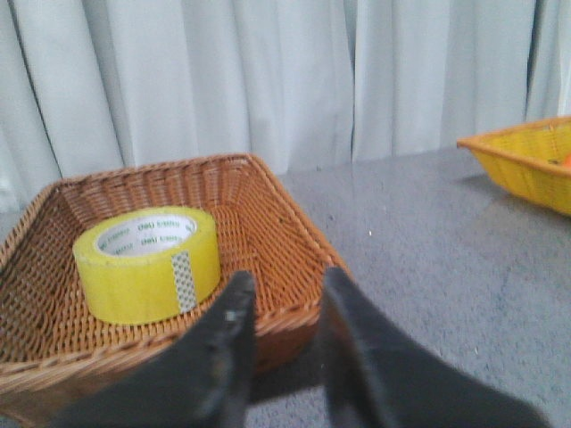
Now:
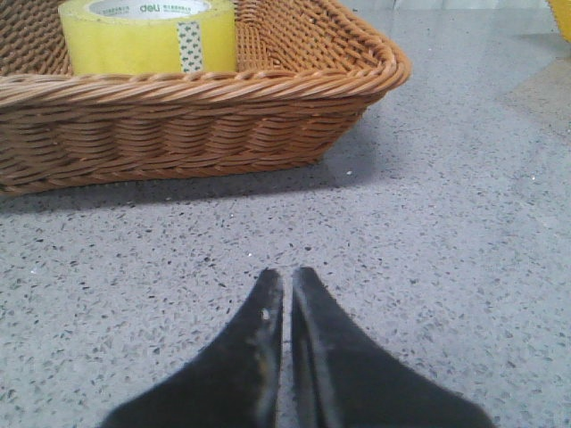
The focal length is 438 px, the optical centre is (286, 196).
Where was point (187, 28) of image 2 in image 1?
[179, 258]
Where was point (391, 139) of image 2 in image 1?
hidden
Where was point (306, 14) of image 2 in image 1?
[273, 213]
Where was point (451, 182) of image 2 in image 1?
hidden
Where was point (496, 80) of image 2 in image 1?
[442, 237]
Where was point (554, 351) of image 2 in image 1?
out of view
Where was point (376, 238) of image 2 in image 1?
out of view
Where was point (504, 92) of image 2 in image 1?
[449, 250]
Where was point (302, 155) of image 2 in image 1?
[280, 361]
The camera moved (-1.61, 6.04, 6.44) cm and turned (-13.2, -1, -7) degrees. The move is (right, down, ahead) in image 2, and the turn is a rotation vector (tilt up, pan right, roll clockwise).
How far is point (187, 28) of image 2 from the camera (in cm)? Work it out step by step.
Match in image 1: (179, 258)
Lens distortion: small
Without the rotation = (179, 258) rotated by (13.2, 1, 7) degrees = (187, 144)
Parallax in y = 144 - 28 = 116 px
Pixels from centre = 144 - 196 = -52 px
Depth = (focal length * move down - pixels from centre * move ahead) / parallax = (438 * 6.04 - (-52) * 6.44) / 116 = (2645.52 - (-334.88)) / 116 = 2980.4 / 116 = 25.7 cm
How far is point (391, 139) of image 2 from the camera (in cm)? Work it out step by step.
Match in image 1: hidden, so can't triangulate
Depth: about 29.2 cm
